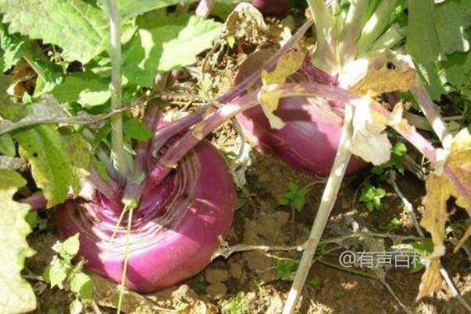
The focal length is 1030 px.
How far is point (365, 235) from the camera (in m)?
0.831
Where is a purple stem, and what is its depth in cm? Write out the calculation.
Pixel: (381, 115)
Opposite edges: (271, 85), (470, 188)
Size in the image = √((470 − 271)² + (188 − 85)²) = 224 px
True size ≈ 13.4 cm
Depth = focal length × true size ÷ size in the image = 1030 × 13.4 ÷ 224 = 61.6 cm
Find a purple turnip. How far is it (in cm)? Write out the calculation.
Pixel: (158, 225)
Opposite edges: (85, 257), (234, 191)
Size in the image = √((234 − 85)² + (257 − 191)²) = 163 px
True size ≈ 12.0 cm
Depth = focal length × true size ÷ size in the image = 1030 × 12.0 ÷ 163 = 75.8 cm
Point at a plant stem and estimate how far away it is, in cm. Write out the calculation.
Pixel: (193, 140)
Opposite edges: (140, 191), (256, 91)
Size in the image = √((256 − 140)² + (191 − 91)²) = 153 px
True size ≈ 10.7 cm
Depth = focal length × true size ÷ size in the image = 1030 × 10.7 ÷ 153 = 72.0 cm
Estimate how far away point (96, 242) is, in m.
0.751
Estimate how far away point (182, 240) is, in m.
0.748
